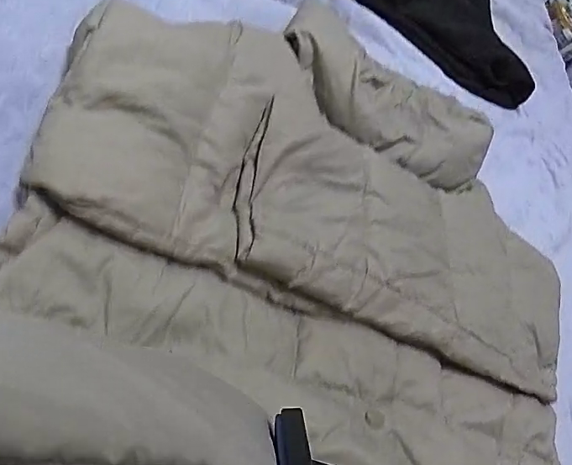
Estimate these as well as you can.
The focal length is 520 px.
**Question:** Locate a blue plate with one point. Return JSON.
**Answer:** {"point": null}

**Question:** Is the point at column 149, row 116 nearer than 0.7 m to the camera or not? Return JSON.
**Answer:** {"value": true}

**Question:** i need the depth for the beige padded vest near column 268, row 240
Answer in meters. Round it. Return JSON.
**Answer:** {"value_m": 0.33}

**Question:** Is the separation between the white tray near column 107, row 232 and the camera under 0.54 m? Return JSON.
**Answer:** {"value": null}

